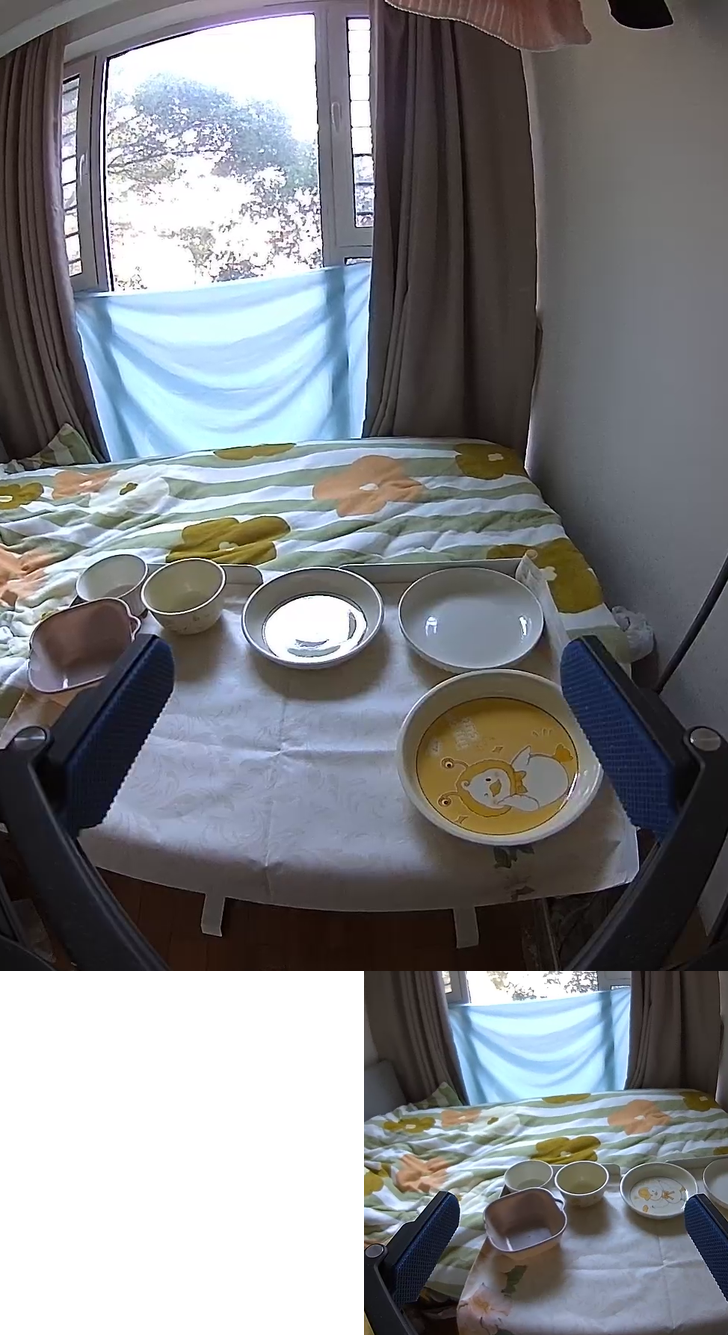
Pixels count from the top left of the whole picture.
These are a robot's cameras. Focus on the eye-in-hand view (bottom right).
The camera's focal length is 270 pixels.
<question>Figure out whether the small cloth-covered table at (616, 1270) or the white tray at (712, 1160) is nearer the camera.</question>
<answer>small cloth-covered table</answer>
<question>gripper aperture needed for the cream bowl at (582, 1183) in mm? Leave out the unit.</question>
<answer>112</answer>
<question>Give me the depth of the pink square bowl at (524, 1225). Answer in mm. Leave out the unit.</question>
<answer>509</answer>
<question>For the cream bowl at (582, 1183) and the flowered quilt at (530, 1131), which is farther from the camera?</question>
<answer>flowered quilt</answer>
